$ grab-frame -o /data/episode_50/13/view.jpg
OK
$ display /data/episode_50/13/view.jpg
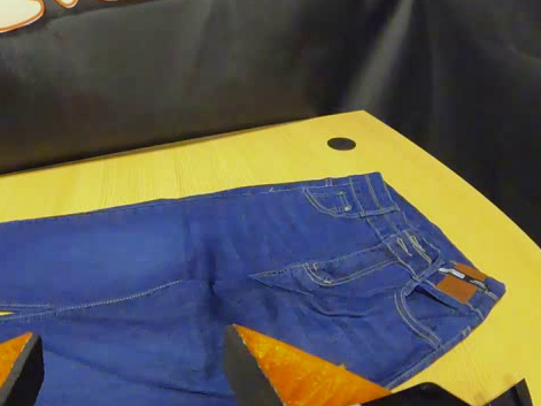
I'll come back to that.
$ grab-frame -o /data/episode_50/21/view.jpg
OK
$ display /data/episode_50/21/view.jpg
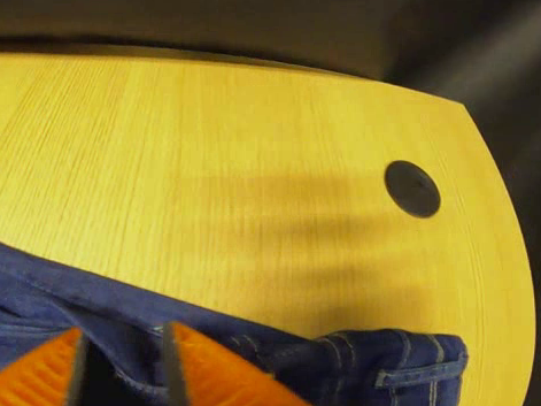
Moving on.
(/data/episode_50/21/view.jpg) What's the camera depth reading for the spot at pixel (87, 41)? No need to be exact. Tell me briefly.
About 11 inches from the camera.
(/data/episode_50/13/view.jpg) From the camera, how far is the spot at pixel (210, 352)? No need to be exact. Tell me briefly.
Around 13 inches.
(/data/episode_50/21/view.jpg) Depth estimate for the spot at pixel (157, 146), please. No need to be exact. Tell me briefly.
Approximately 9 inches.
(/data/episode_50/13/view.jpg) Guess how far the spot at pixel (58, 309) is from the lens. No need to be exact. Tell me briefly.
14 inches.
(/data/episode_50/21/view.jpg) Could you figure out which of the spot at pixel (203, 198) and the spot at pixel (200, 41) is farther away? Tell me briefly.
The spot at pixel (200, 41).
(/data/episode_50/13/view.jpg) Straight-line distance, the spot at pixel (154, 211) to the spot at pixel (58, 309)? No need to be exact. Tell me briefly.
About 9 inches.
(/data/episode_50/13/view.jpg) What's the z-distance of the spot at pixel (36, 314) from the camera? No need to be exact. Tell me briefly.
13 inches, roughly.
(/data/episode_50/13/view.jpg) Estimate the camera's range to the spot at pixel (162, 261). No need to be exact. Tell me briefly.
Close to 17 inches.
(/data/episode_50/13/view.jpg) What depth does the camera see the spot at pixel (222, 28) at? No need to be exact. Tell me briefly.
Maybe 25 inches.
